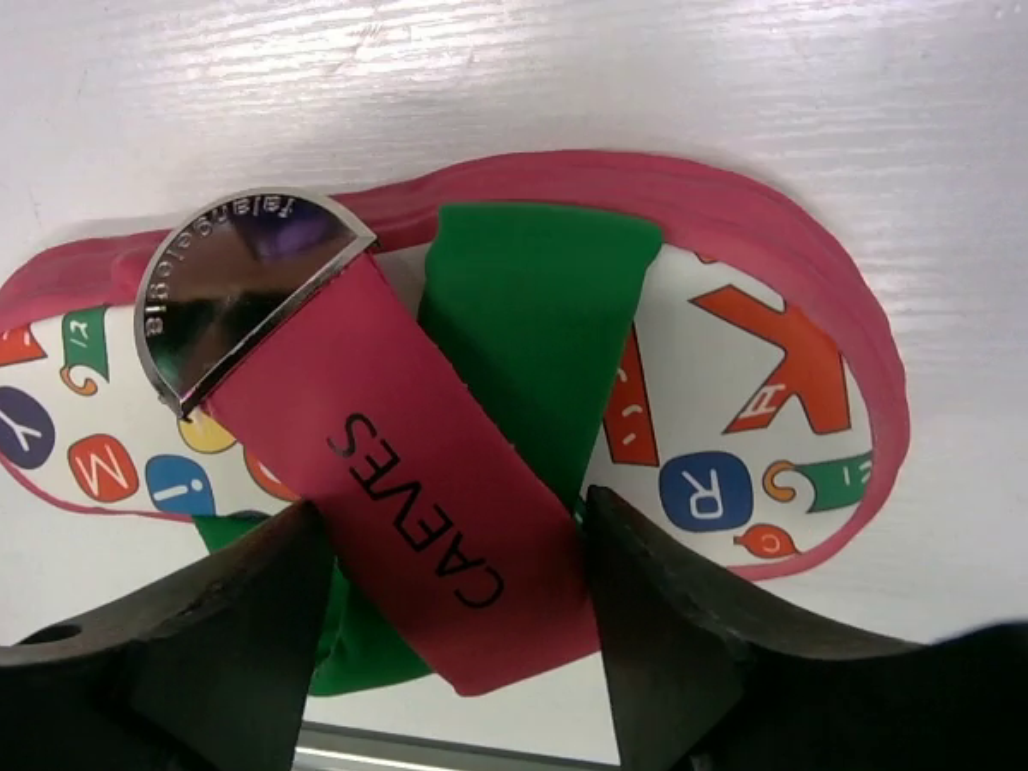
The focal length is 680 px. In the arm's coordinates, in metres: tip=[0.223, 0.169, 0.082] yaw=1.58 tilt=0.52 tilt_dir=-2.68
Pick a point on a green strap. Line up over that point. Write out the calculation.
Green strap: pixel (521, 326)
Going straight down, the gripper lands at: (459, 503)
Error right in the picture ≈ 0.014 m
Error up in the picture ≈ 0.041 m
Picture right, in the arm's axes = (cos(yaw), sin(yaw)) = (cos(1.58), sin(1.58)) = (-0.009, 1.000)
Picture up, in the arm's axes = (-sin(yaw), cos(yaw)) = (-1.000, -0.009)
Move = error right × picture right + error up × picture up = 0.014 × (-0.009, 1.000) + 0.041 × (-1.000, -0.009) = (-0.041, 0.014) m
Goal = tip + move = (0.223, 0.169) + (-0.041, 0.014) = (0.182, 0.183) m
Length of the move = √((-0.041)² + 0.014²) = 0.043 m
Already lined up (within 0.02 m)? 0.043 ≥ 0.02, so no
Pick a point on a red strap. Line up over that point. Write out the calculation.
Red strap: pixel (418, 473)
Going straight down, the gripper lands at: (459, 503)
Error right in the picture ≈ -0.002 m
Error up in the picture ≈ 0.017 m
Picture right, in the arm's axes = (cos(yaw), sin(yaw)) = (cos(1.58), sin(1.58)) = (-0.009, 1.000)
Picture up, in the arm's axes = (-sin(yaw), cos(yaw)) = (-1.000, -0.009)
Move = error right × picture right + error up × picture up = -0.002 × (-0.009, 1.000) + 0.017 × (-1.000, -0.009) = (-0.017, -0.002) m
Goal = tip + move = (0.223, 0.169) + (-0.017, -0.002) = (0.206, 0.167) m
Length of the move = √((-0.017)² + (-0.002)²) = 0.017 m
Already lined up (within 0.02 m)? 0.017 < 0.02, so yes
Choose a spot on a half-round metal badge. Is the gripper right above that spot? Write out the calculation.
Half-round metal badge: pixel (240, 283)
Going straight down, the gripper lands at: (459, 503)
Error right in the picture ≈ -0.036 m
Error up in the picture ≈ 0.050 m
Picture right, in the arm's axes = (cos(yaw), sin(yaw)) = (cos(1.58), sin(1.58)) = (-0.009, 1.000)
Picture up, in the arm's axes = (-sin(yaw), cos(yaw)) = (-1.000, -0.009)
Move = error right × picture right + error up × picture up = -0.036 × (-0.009, 1.000) + 0.050 × (-1.000, -0.009) = (-0.050, -0.036) m
Goal = tip + move = (0.223, 0.169) + (-0.050, -0.036) = (0.173, 0.133) m
Length of the move = √((-0.050)² + (-0.036)²) = 0.062 m
Lined up (within 0.02 m)? 0.062 ≥ 0.02, so no
